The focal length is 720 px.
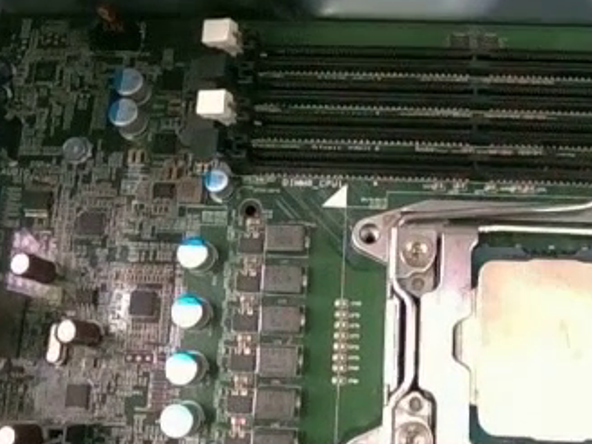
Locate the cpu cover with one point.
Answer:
(426, 295)

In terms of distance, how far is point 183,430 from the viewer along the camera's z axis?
0.176 metres

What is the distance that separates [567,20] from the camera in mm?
195

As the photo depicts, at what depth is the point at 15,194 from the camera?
0.667 feet

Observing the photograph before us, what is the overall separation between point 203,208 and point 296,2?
64 mm

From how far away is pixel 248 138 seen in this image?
0.617 feet

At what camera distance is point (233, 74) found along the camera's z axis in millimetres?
189

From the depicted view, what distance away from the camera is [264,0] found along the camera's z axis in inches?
7.93

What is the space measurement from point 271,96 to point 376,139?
0.031 m

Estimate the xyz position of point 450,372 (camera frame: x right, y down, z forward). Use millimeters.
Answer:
(38, 37, 173)

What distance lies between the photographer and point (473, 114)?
192 mm

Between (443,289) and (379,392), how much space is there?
0.030 metres

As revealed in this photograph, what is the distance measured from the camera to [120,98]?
0.197 m

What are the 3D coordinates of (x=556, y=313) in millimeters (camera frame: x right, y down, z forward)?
(64, 22, 171)

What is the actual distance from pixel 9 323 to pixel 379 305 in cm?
9.5

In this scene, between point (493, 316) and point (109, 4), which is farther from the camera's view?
point (109, 4)

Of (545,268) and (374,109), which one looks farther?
(374,109)

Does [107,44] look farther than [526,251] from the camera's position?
Yes
